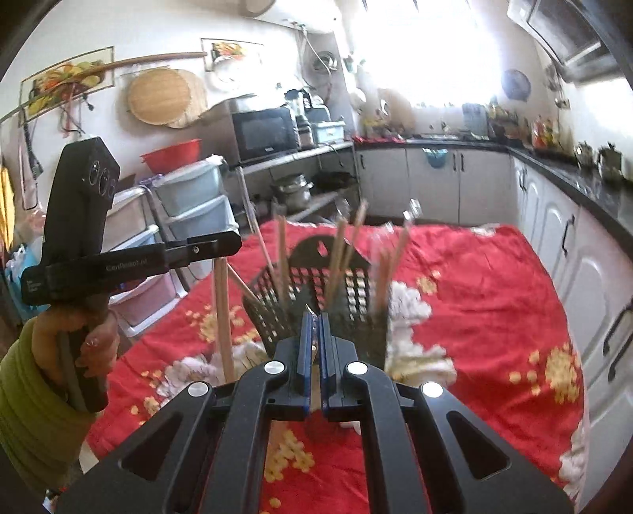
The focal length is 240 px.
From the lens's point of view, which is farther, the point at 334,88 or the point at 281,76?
the point at 334,88

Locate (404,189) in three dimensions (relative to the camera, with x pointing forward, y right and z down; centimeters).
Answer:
(179.7, 72.8, -56.9)

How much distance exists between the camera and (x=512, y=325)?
264 mm

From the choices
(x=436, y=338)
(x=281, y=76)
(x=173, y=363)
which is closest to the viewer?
(x=436, y=338)

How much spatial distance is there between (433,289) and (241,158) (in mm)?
1007

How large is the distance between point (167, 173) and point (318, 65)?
68.60 inches

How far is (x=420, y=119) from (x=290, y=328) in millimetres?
2371

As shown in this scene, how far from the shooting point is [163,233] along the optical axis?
2.870 feet

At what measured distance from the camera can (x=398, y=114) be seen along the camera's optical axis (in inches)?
74.71

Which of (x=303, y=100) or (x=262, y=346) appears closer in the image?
(x=262, y=346)

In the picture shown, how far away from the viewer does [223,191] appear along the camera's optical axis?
1.05 metres

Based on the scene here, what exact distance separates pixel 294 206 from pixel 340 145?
2.163 feet

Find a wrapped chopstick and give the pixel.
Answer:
[314,348]

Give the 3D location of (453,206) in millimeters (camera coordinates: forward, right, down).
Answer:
(1629, 1081, -421)

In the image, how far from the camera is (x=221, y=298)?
185mm

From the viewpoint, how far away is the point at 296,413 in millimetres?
66

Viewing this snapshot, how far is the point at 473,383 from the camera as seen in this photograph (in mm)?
216

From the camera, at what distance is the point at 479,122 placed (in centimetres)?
150.7
